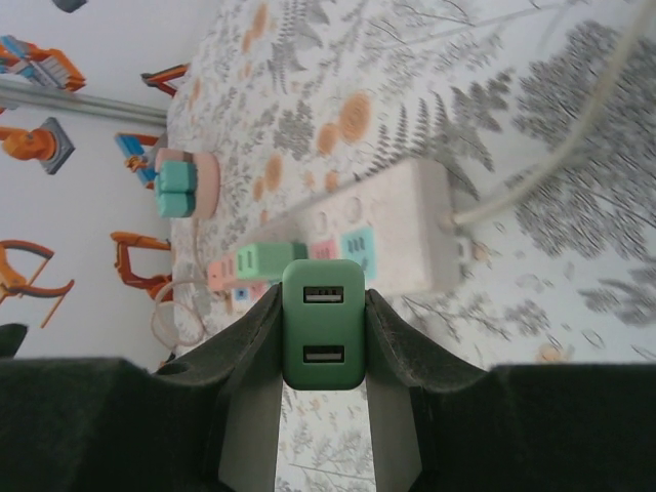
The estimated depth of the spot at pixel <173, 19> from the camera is 67.3 centimeters.
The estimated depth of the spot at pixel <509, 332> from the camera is 21.1 centimeters.
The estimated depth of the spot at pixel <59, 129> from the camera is 83.9 centimeters.
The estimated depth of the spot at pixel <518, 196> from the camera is 20.3 centimeters.
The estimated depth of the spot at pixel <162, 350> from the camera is 86.0 centimeters.
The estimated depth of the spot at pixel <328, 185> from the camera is 35.6 centimeters.
